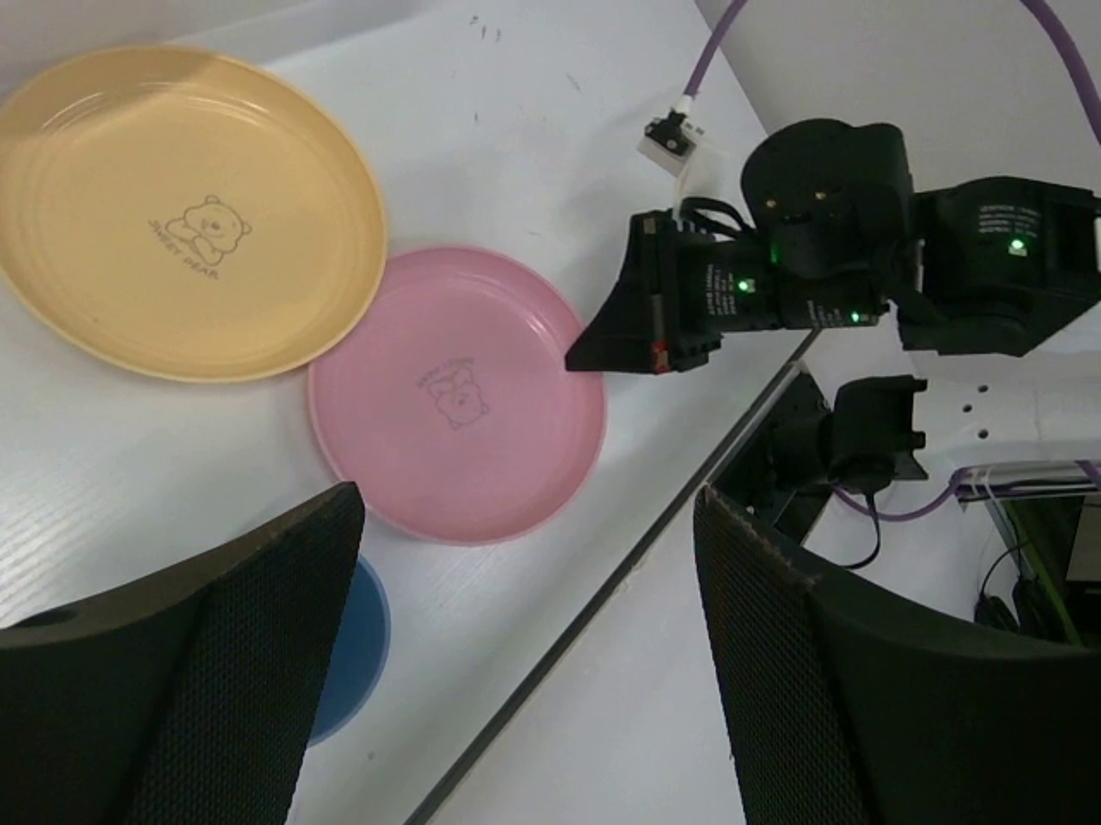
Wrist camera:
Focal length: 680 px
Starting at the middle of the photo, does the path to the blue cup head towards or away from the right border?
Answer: Away from
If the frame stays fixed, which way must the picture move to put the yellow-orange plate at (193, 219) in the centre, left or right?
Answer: Right
